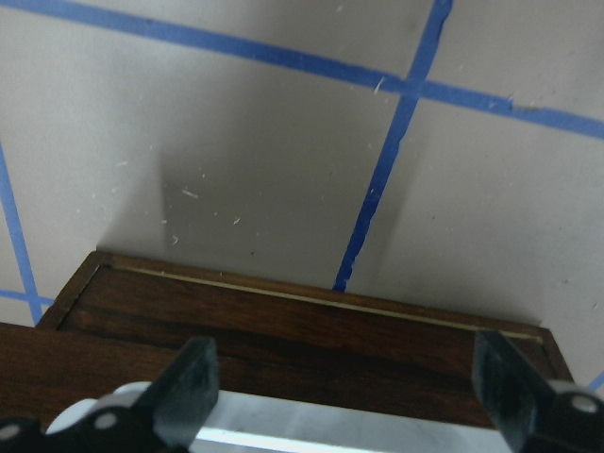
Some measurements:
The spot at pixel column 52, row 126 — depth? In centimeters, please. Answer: Approximately 26.7 cm.
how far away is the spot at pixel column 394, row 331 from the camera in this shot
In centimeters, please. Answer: Approximately 31.3 cm.
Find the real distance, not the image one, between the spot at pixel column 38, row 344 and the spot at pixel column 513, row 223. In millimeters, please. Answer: Approximately 298 mm.
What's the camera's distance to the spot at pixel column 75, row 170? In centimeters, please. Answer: Approximately 28.4 cm.
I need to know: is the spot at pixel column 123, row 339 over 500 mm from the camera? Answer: No.
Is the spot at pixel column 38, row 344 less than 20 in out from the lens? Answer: Yes.
